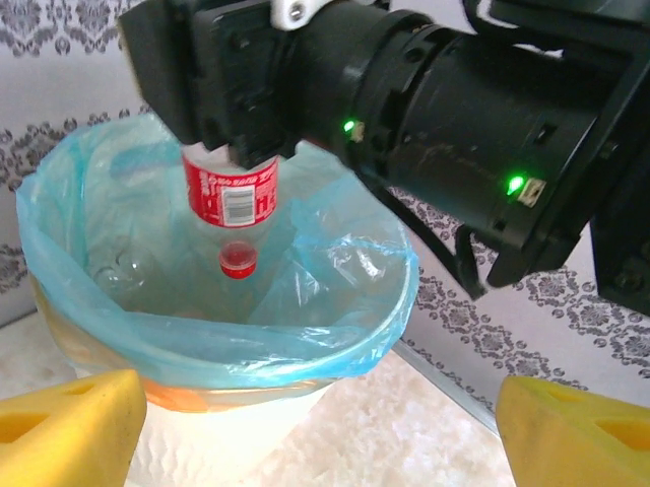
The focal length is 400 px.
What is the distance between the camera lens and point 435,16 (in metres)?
0.47

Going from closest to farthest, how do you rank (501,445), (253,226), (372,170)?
(372,170) → (253,226) → (501,445)

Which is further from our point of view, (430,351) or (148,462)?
(430,351)

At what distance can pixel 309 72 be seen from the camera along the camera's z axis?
142 millimetres

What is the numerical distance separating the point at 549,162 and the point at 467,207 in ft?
0.09

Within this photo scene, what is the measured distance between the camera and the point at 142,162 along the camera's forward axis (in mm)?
348

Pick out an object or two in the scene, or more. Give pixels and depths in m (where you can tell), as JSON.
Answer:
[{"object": "turquoise liner", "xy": [335, 335], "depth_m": 0.233}, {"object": "clear bottle", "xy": [231, 198]}]

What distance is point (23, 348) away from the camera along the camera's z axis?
1.494ft

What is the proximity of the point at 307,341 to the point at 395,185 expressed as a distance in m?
0.11

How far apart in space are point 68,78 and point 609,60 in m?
0.43

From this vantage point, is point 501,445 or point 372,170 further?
point 501,445

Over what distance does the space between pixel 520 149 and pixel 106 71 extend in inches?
16.70

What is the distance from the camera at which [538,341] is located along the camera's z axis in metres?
0.56

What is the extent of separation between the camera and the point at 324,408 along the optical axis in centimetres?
51.9

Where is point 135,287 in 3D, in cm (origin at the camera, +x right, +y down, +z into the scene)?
(-15.1, 3.4, 32.9)

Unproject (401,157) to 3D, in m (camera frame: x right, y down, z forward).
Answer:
(0.027, -0.029, 0.130)

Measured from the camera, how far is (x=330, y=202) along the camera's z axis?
1.245 ft

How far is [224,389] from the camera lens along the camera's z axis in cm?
20.1
